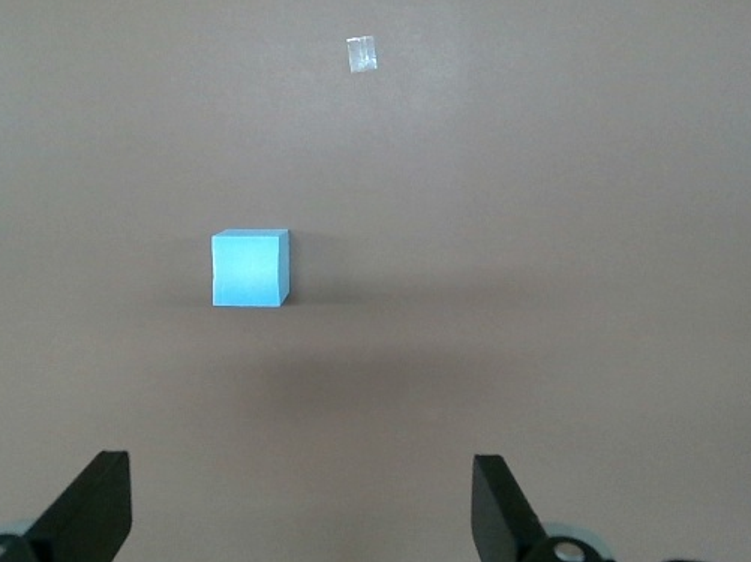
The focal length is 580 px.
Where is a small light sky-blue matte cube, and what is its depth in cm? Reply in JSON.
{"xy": [251, 258], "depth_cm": 49.6}
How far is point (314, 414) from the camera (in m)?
0.571
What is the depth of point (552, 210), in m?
0.532
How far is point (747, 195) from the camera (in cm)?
52.2
